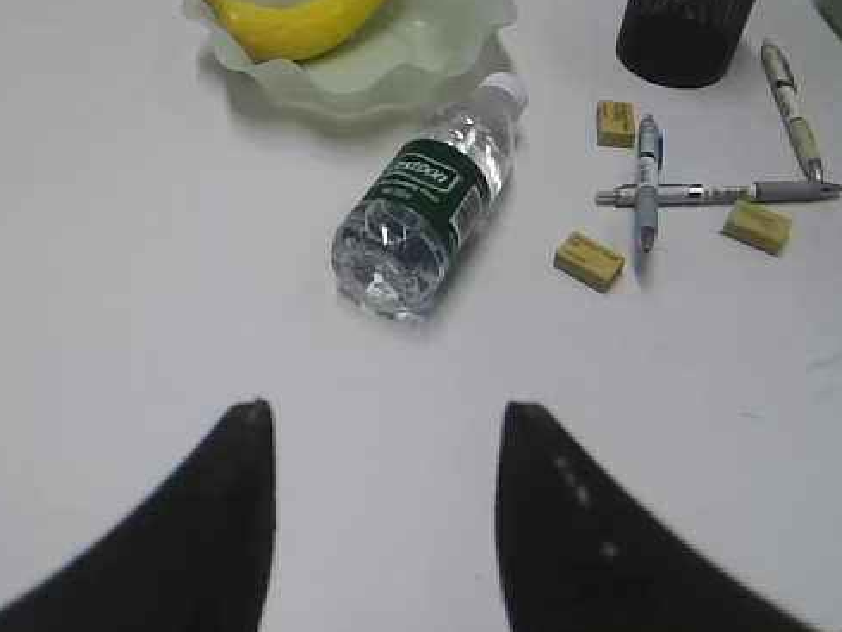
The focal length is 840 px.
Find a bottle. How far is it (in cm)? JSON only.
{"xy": [396, 241], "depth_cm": 41.5}
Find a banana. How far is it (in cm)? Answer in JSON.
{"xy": [298, 33], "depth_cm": 57.3}
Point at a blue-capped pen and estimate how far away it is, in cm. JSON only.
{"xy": [650, 142], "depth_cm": 51.8}
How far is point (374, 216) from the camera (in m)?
0.42
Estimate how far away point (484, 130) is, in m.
0.48
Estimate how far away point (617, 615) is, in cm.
7.0
